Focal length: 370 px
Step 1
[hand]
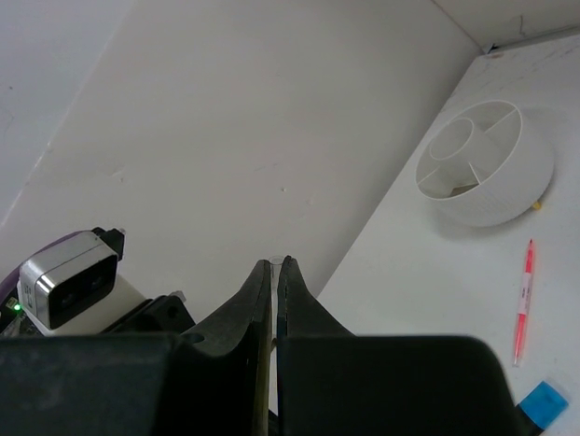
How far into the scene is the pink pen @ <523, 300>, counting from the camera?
39.6 centimetres
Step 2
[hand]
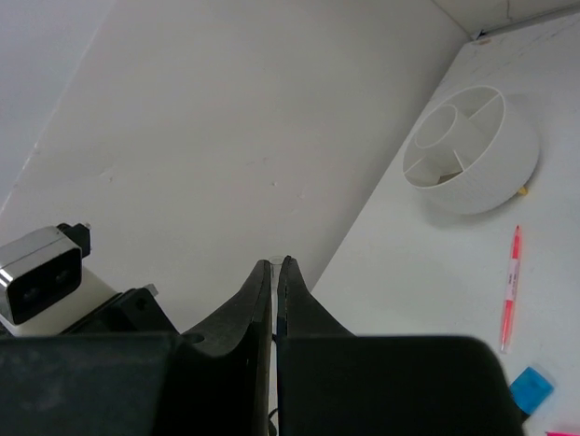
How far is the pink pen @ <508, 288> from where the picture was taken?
39.5 centimetres
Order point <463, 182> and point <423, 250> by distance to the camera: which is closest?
point <463, 182>
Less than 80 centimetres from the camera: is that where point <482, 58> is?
yes
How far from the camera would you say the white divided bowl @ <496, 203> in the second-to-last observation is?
42.2 centimetres
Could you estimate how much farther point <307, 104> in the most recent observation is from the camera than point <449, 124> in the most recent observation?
23.9 centimetres
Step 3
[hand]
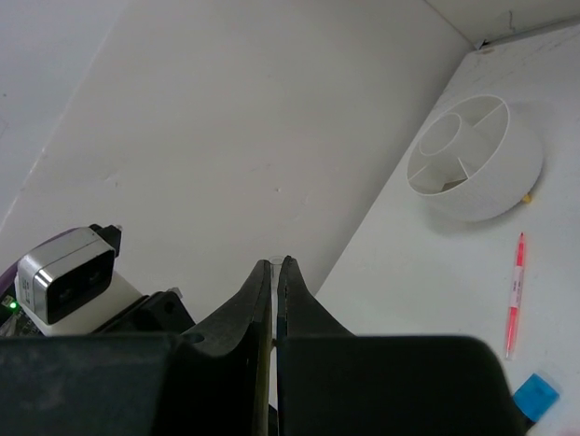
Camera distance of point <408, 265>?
56.1 centimetres
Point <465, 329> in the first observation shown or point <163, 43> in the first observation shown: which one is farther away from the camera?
point <163, 43> in the first observation shown
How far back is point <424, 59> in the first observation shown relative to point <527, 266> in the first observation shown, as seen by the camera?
31.4 centimetres
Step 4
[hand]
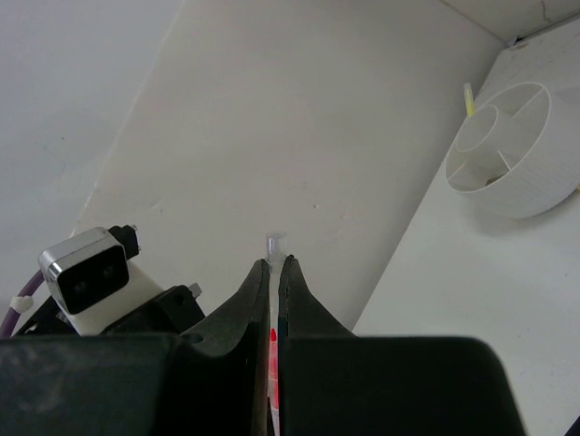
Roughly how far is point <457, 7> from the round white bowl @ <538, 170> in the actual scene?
48.1 centimetres
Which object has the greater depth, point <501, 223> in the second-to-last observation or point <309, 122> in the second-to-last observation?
point <309, 122> in the second-to-last observation
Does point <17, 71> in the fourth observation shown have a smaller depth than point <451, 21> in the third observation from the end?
yes
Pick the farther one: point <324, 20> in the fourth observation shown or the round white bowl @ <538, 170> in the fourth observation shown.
point <324, 20> in the fourth observation shown
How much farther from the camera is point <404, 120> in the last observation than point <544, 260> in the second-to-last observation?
32.8 centimetres
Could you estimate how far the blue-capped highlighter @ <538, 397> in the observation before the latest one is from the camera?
32.0 centimetres
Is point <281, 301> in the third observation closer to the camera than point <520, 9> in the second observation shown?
yes
